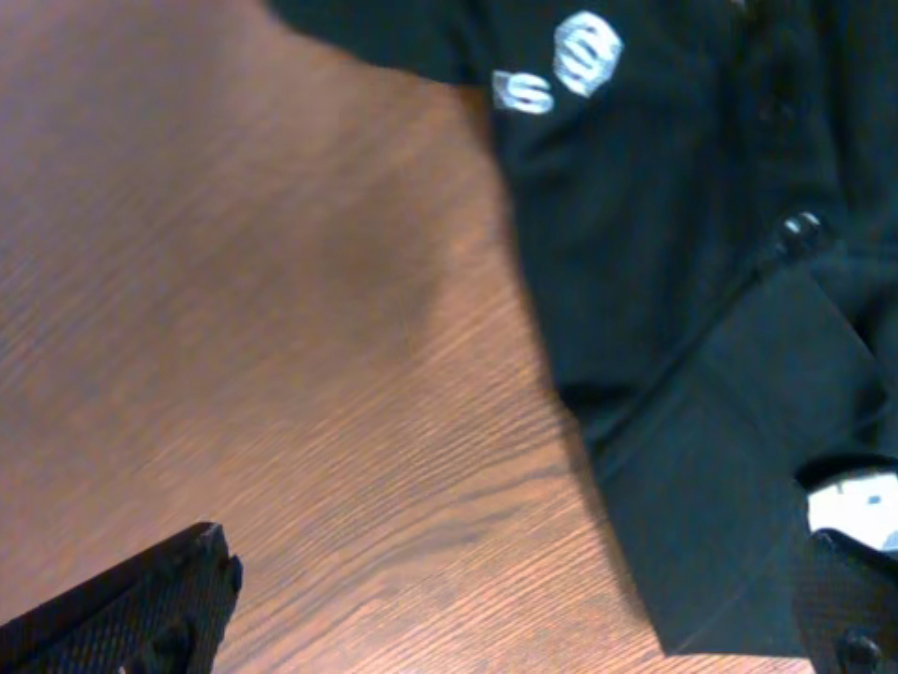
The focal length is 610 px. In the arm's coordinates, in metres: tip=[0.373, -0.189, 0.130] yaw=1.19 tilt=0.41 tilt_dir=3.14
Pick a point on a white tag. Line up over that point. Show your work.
White tag: at (857, 506)
Spot straight below the gripper: (570, 417)
Gap right in the picture ≈ 0.098 m
Gap up in the picture ≈ -0.027 m
Picture right, in the arm's axes = (cos(yaw), sin(yaw)) = (cos(1.19), sin(1.19)) = (0.372, 0.928)
Picture up, in the arm's axes = (-sin(yaw), cos(yaw)) = (-0.928, 0.372)
Move = gap right · picture right + gap up · picture up = 0.098 · (0.372, 0.928) + (-0.027) · (-0.928, 0.372) = (0.062, 0.081) m
New position = tip + move = (0.373, -0.189) + (0.062, 0.081) = (0.435, -0.108) m
Length of the move = √(0.062² + 0.081²) = 0.102 m
Lined up before moving (within 0.02 m)? 0.102 ≥ 0.02, so no
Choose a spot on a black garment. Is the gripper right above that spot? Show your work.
Black garment: at (814, 186)
Spot straight below the gripper: (570, 417)
Gap right in the picture ≈ 0.078 m
Gap up in the picture ≈ 0.079 m
Picture right, in the arm's axes = (cos(yaw), sin(yaw)) = (cos(1.19), sin(1.19)) = (0.372, 0.928)
Picture up, in the arm's axes = (-sin(yaw), cos(yaw)) = (-0.928, 0.372)
Move = gap right · picture right + gap up · picture up = 0.078 · (0.372, 0.928) + 0.079 · (-0.928, 0.372) = (-0.044, 0.102) m
New position = tip + move = (0.373, -0.189) + (-0.044, 0.102) = (0.329, -0.087) m
Length of the move = √((-0.044)² + 0.102²) = 0.111 m
Lined up (within 0.02 m)? 0.111 ≥ 0.02, so no
